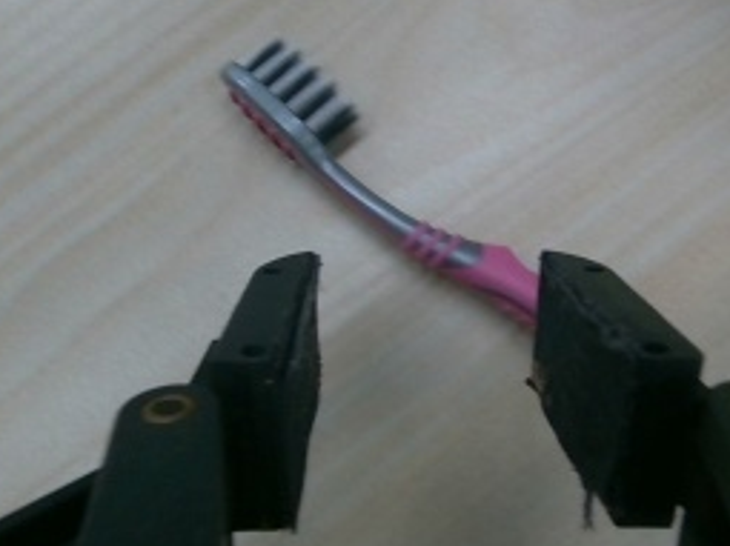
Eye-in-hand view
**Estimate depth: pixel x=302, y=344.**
about 8.6 cm

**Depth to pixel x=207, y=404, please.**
about 7.0 cm

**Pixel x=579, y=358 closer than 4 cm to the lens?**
no

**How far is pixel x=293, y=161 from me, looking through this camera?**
about 14.5 cm

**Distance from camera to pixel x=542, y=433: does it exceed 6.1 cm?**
yes

